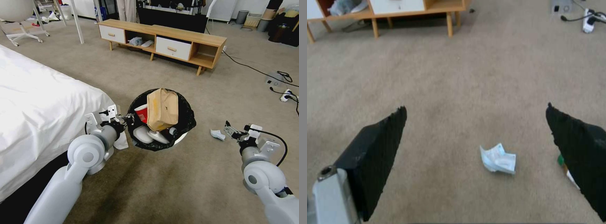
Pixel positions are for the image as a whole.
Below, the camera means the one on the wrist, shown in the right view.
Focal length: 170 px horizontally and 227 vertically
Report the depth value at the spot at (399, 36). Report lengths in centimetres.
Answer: About 148.0 centimetres
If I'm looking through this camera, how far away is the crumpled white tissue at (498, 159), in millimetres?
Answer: About 553 millimetres
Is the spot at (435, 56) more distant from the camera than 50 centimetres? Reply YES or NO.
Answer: YES
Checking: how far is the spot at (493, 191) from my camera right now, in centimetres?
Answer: About 52.1 centimetres
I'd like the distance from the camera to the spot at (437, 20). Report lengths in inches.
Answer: About 62.5 inches
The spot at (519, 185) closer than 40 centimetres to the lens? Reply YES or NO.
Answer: NO
